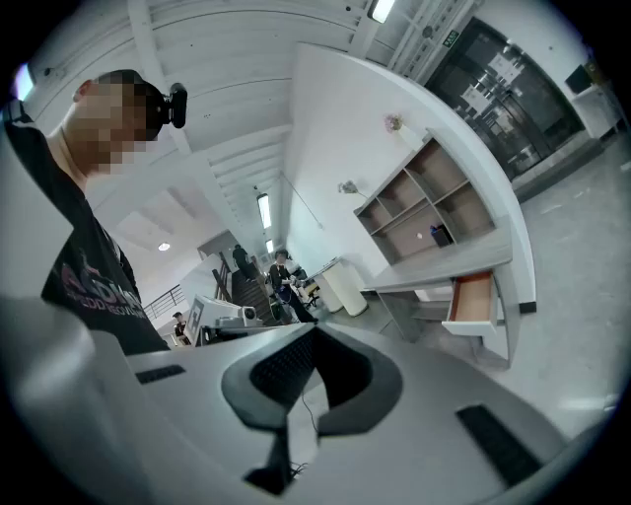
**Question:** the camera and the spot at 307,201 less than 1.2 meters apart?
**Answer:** no

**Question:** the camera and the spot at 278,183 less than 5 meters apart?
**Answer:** yes

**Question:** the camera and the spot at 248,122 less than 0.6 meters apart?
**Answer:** no

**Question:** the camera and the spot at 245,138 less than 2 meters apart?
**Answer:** yes

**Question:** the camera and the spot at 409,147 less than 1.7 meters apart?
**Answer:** yes

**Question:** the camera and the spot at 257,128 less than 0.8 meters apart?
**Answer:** no

